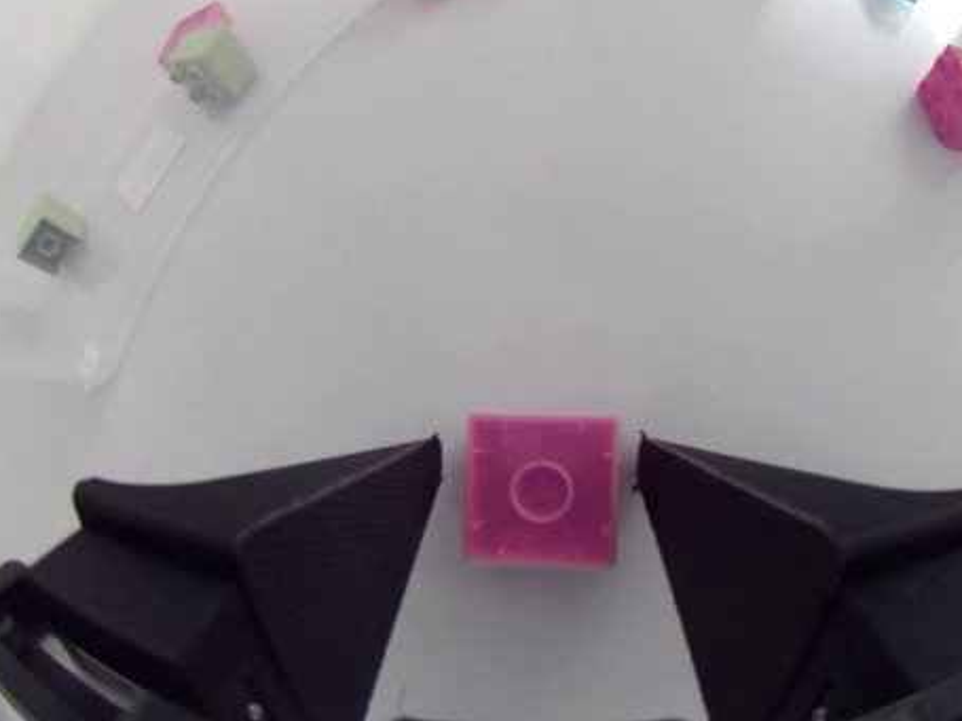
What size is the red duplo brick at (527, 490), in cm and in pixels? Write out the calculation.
Actual size ≈ 3.2 cm
Edge pixels: (463, 489), (617, 492)
Size in the image = √((617 − 463)² + (492 − 489)²) = 154 px
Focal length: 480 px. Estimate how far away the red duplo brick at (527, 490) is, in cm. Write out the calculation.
Depth = focal length × actual size / size in the image = 480 × 3.2 / 154 = 10.0 cm
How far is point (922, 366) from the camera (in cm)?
11.1
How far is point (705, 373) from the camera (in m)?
0.119
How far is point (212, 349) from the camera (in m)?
0.134
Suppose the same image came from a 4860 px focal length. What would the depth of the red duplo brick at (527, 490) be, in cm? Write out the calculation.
Depth = focal length × actual size / size in the image = 4860 × 3.2 / 154 = 101.0 cm
